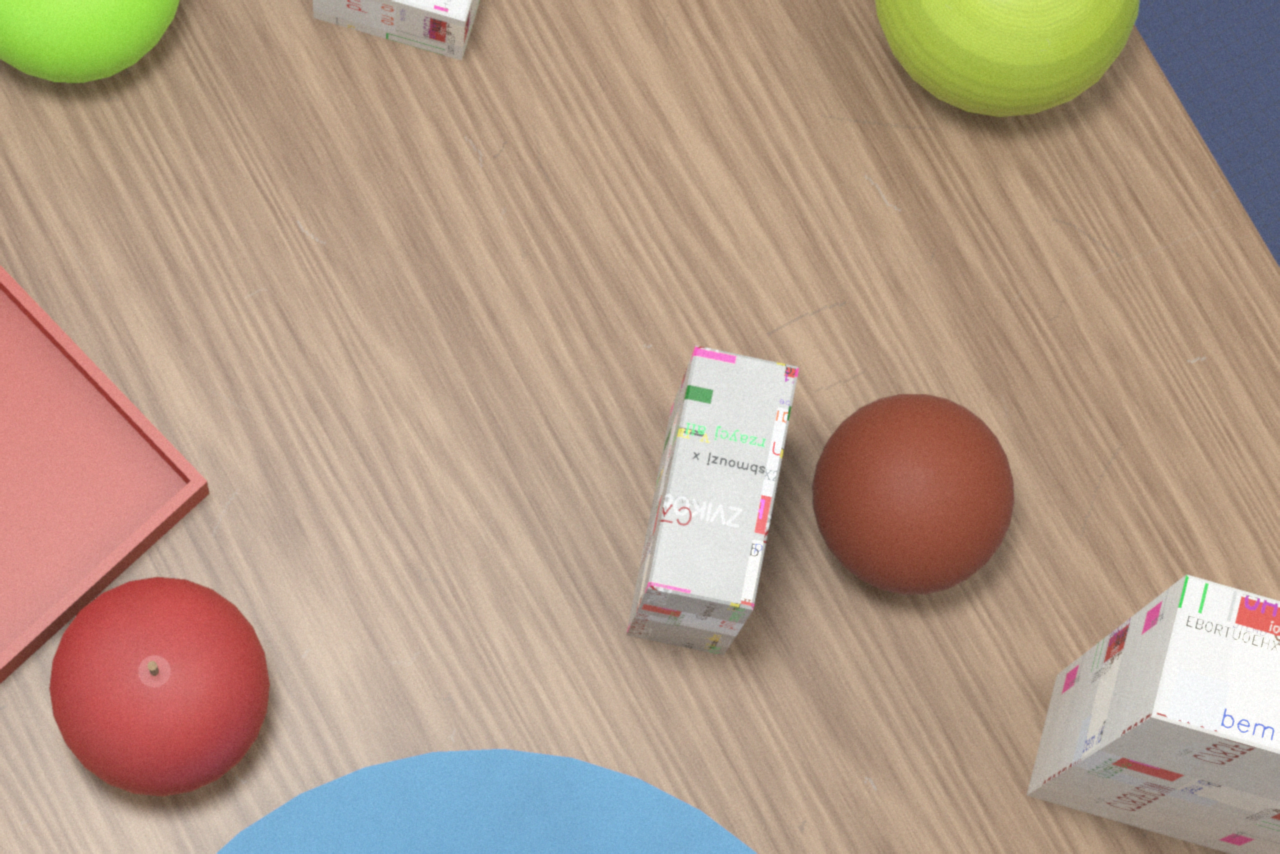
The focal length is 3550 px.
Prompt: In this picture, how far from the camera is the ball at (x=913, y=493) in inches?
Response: 38.3 in

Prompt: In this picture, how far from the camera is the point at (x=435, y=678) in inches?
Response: 39.7 in

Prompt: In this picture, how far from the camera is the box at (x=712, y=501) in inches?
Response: 37.1 in

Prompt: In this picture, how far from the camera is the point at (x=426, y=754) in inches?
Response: 38.6 in

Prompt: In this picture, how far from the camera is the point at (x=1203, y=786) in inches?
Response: 36.3 in

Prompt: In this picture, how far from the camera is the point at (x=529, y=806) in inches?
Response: 38.8 in

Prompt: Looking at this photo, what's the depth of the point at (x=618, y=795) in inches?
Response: 38.8 in

